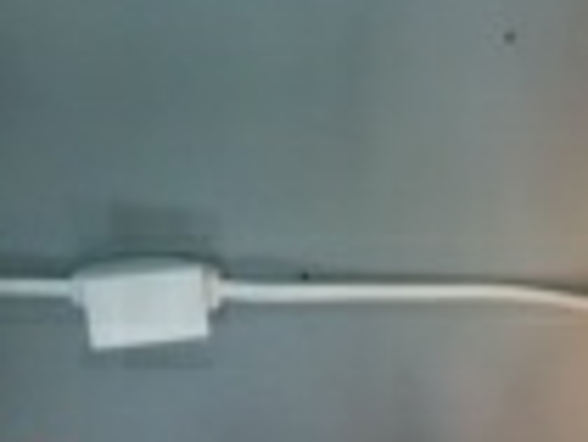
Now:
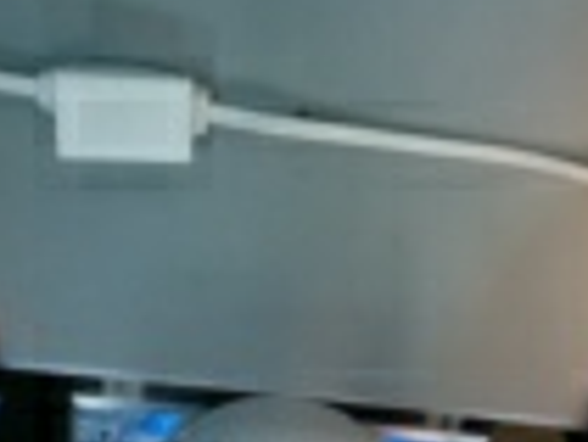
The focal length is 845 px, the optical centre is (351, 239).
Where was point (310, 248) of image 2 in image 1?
[328, 394]
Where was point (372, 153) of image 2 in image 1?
[372, 303]
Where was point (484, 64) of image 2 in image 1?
[461, 214]
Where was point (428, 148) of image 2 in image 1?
[421, 293]
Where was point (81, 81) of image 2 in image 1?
[104, 281]
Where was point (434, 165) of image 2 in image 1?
[430, 306]
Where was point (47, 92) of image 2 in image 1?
[78, 291]
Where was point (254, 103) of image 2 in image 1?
[260, 273]
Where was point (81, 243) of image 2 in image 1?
[122, 413]
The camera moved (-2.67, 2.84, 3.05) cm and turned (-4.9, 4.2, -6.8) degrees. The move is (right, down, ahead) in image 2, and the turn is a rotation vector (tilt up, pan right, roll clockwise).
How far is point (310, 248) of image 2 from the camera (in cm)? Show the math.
Same point in image 1: (328, 394)
Lens distortion: small
Without the rotation = (328, 394) rotated by (4.9, -4.2, 6.8) degrees = (253, 314)
Parallax in y = 314 - 248 = 66 px
Pixels from centre = 314 - 239 = 75 px
Depth = (focal length × move down - pixels from centre × move ahead) / parallax = (845 × 2.84 - 75 × 3.05) / 66 = (2399.8 - 228.75) / 66 = 2171.05 / 66 = 32.9 cm
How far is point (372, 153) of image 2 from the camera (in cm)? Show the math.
Same point in image 1: (372, 303)
Lens distortion: small
Without the rotation = (372, 303) rotated by (4.9, -4.2, 6.8) degrees = (307, 229)
Parallax in y = 229 - 153 = 76 px
Pixels from centre = 229 - 239 = -10 px
Depth = (focal length × move down - pixels from centre × move ahead) / parallax = (845 × 2.84 - (-10) × 3.05) / 76 = (2399.8 - (-30.5)) / 76 = 2430.3 / 76 = 32.0 cm
